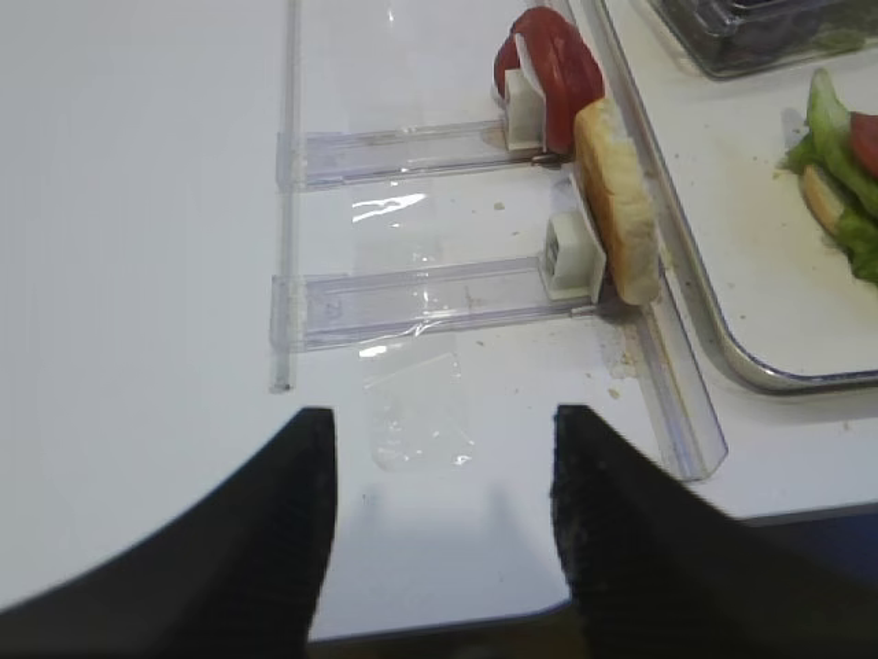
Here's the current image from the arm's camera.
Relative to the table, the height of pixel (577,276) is 2.4 cm.
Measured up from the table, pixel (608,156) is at 8.8 cm.
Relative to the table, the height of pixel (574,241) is 4.5 cm.
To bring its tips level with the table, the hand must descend 15.9 cm.
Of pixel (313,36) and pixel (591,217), pixel (591,217) is higher.
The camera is 27.5 cm above the table.
